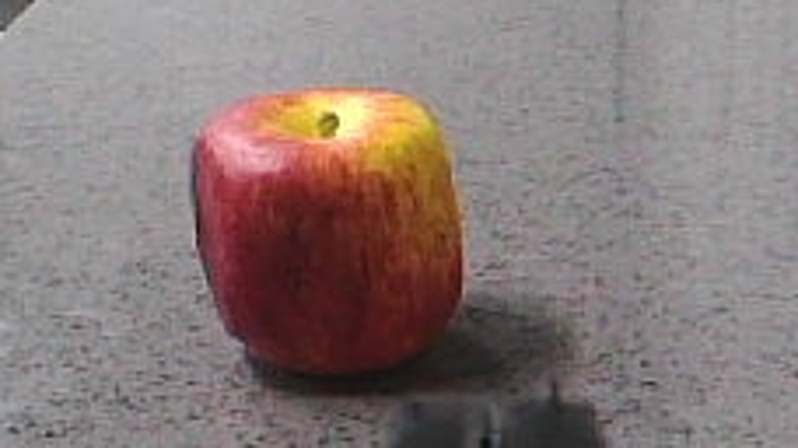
I'm wondering whether the apple is less wide than 30 millimeters. Return a boolean.
Answer: False
What is the depth value of the apple? A rough figure will do.
Answer: ~415 millimeters
